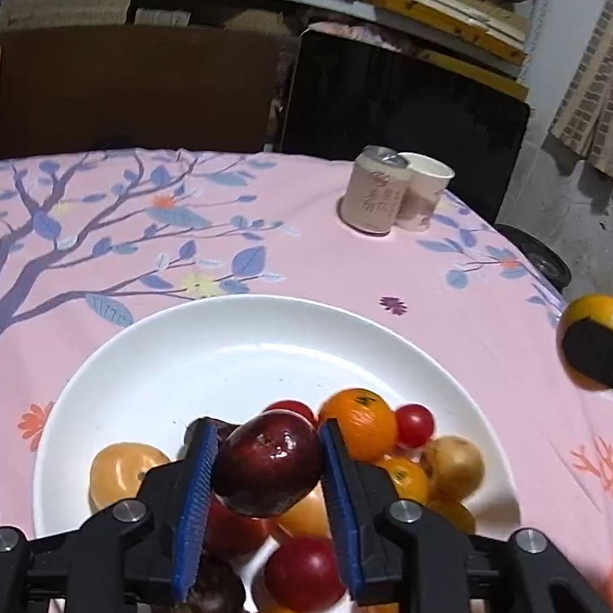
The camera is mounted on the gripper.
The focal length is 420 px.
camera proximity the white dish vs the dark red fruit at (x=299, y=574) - The dark red fruit.
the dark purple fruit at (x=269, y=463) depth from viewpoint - 0.100 m.
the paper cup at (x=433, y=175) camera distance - 0.440 m.
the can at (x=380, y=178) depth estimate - 0.420 m.
